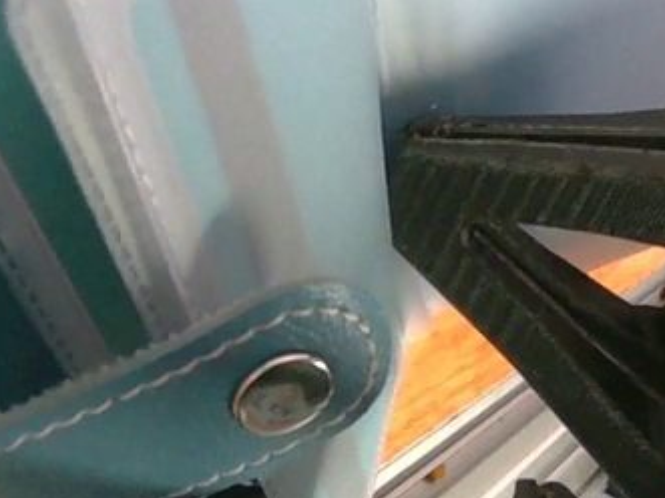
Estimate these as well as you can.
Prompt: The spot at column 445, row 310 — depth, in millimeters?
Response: 164 millimeters

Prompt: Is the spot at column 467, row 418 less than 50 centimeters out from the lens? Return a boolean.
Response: true

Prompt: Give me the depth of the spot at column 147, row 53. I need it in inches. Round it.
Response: 3 inches

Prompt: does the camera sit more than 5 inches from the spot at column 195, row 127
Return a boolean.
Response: false

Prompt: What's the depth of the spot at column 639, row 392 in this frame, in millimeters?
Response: 120 millimeters

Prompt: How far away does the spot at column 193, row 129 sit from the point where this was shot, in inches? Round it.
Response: 3 inches

